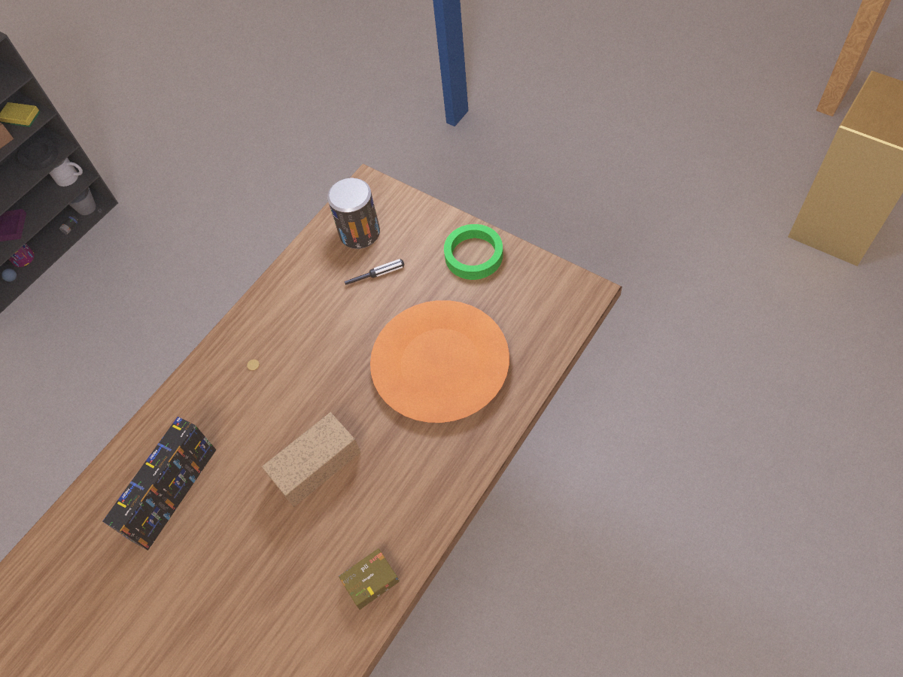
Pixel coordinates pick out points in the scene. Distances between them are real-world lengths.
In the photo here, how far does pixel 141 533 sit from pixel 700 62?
257.5 cm

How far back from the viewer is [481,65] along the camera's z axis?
300.8cm

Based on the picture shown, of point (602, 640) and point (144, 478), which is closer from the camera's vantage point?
point (144, 478)

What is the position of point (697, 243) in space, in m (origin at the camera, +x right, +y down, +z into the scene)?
(0.773, -0.299, 2.531)

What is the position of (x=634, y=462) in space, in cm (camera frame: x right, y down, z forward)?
(49.6, 33.7, 218.4)

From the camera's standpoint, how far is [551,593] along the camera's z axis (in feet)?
6.65

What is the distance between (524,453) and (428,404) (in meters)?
1.02

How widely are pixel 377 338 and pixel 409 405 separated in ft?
0.44

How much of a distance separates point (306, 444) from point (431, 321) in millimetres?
295

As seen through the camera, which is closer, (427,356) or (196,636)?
(196,636)

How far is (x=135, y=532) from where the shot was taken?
3.712 ft

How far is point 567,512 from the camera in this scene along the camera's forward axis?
6.983 feet

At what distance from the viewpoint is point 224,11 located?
328.1cm

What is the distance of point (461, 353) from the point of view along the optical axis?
4.272ft

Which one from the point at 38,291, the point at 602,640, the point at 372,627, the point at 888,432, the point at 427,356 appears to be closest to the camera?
the point at 372,627

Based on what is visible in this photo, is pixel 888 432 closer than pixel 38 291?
Yes

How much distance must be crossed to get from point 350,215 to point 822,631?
4.969 feet

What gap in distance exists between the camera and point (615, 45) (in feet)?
9.87

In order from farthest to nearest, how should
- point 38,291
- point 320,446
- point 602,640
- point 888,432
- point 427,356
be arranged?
point 38,291
point 888,432
point 602,640
point 427,356
point 320,446

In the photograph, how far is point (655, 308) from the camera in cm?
242.2

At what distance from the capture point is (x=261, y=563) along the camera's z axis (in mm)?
1157

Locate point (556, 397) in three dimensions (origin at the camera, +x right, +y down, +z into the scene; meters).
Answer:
(0.299, 0.168, 2.299)

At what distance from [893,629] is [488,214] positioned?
5.303 feet
